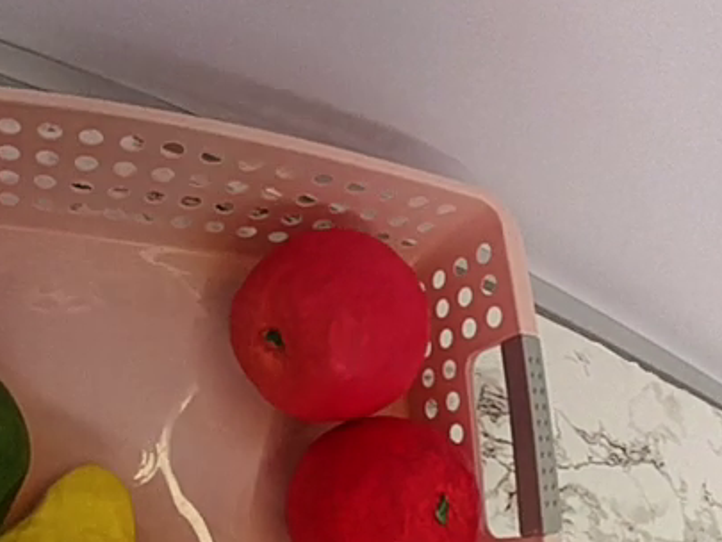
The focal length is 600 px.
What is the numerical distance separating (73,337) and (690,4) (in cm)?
29.2

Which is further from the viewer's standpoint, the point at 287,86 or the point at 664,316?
the point at 664,316

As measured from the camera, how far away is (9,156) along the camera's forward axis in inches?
7.54

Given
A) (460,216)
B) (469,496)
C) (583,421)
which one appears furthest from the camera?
(583,421)

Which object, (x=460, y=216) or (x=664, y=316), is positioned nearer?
(x=460, y=216)

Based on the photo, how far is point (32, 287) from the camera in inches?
8.85

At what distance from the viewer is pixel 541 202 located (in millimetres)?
335

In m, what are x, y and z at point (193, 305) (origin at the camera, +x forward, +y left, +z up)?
(0.257, 0.074, -0.015)

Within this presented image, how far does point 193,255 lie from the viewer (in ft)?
0.873

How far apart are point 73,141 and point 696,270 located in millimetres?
362

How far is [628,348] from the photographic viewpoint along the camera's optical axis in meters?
0.410

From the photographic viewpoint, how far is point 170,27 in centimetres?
26.7

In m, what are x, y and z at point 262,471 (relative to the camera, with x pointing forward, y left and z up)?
(0.242, 0.041, -0.085)

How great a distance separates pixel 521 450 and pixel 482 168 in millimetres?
159

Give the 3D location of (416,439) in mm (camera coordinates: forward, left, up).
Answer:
(216, -21, -62)

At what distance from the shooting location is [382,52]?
268mm

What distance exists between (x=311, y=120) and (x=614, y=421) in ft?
0.890

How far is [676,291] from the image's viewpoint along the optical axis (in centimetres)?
38.0

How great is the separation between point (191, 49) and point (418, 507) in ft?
0.766

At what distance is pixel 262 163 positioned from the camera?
8.68 inches

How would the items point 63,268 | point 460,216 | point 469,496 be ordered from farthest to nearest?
point 460,216, point 63,268, point 469,496

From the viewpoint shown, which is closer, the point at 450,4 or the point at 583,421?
the point at 450,4

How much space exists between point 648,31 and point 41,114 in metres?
0.241
